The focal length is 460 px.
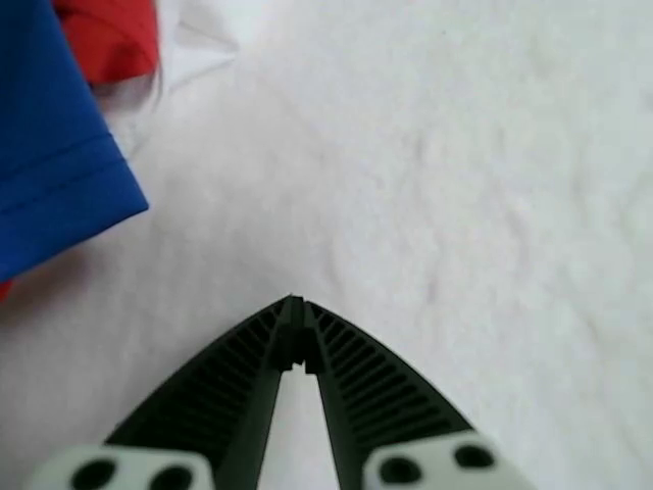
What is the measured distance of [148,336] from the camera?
0.144 meters

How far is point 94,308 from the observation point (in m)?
0.145

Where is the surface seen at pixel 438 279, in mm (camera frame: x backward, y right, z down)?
(-142, 34, 10)

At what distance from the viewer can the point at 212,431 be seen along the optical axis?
0.081 m

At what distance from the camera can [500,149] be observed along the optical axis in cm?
14.3

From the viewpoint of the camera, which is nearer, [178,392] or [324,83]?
[178,392]

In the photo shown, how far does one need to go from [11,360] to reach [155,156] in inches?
3.08

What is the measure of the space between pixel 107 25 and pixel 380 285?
0.327 ft

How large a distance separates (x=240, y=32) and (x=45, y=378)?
0.123 meters

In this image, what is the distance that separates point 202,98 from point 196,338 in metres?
0.076

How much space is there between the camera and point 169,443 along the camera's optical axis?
3.07 inches

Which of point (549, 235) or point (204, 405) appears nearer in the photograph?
point (204, 405)

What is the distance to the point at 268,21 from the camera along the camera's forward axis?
0.482 feet

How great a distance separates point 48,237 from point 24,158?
1.6 cm

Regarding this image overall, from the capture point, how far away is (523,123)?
0.143 metres

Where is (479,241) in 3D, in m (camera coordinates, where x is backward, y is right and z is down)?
(-0.142, 0.047, -0.001)

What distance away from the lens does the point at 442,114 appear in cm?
14.4

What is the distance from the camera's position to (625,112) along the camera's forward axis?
14.2 cm

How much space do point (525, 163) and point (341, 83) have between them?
0.205ft

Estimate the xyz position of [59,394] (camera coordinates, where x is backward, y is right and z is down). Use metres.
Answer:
(-0.143, -0.083, 0.046)

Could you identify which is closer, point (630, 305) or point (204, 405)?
point (204, 405)
